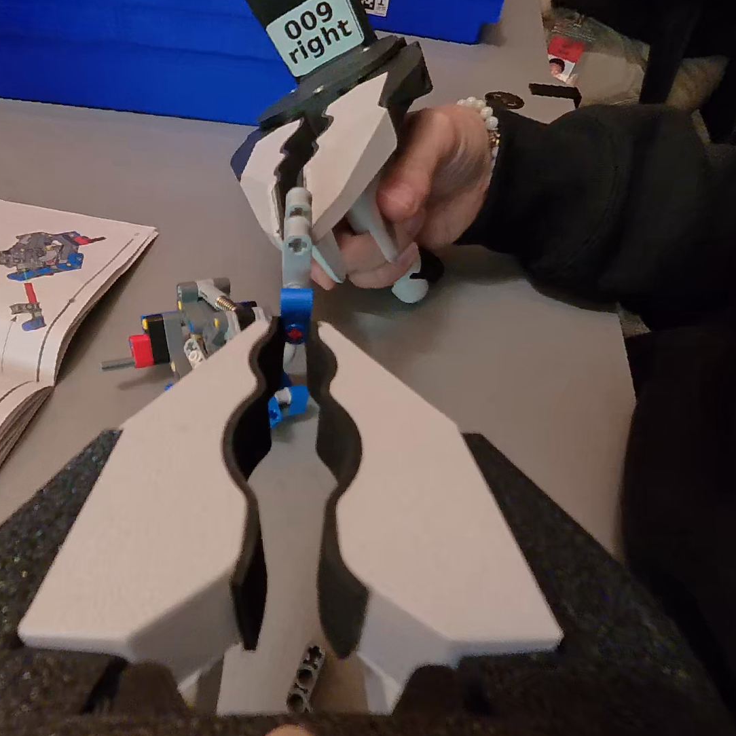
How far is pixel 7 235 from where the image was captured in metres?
0.29

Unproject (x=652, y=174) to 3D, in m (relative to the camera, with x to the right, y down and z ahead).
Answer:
(0.140, -0.097, 0.305)

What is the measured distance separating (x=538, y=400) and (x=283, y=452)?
0.433 ft

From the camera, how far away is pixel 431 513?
8.2 cm

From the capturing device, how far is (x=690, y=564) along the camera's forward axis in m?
0.21

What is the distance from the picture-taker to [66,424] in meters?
0.23

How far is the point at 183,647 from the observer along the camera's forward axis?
63mm

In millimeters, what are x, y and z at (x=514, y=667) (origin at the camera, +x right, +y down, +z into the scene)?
(16, 34, 64)

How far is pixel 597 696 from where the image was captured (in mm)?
62

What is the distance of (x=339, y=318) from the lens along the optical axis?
30.4cm

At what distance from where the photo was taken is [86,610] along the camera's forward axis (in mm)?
62

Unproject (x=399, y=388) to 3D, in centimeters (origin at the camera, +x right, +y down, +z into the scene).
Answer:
(0.5, 0.4, 11.0)

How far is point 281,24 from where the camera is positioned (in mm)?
262

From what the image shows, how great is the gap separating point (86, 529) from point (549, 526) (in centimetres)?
6.6
